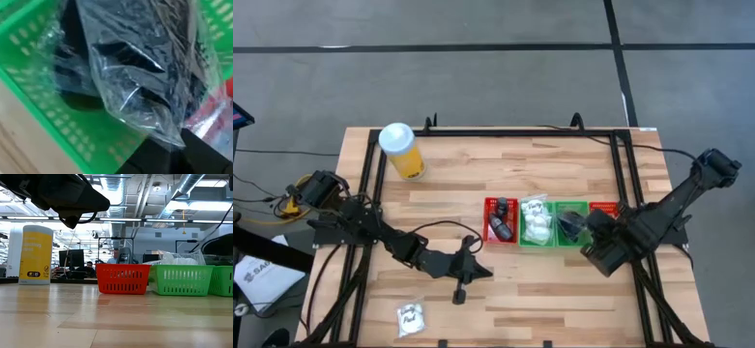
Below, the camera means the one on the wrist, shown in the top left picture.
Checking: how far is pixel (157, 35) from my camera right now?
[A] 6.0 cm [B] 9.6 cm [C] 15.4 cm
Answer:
[B] 9.6 cm
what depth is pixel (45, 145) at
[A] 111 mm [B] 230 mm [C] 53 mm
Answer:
[B] 230 mm
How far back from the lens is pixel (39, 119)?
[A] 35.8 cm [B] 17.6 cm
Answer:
[B] 17.6 cm
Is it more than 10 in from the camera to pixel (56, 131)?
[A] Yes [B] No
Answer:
[B] No
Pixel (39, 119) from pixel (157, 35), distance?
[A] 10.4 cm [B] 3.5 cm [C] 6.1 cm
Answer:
[A] 10.4 cm
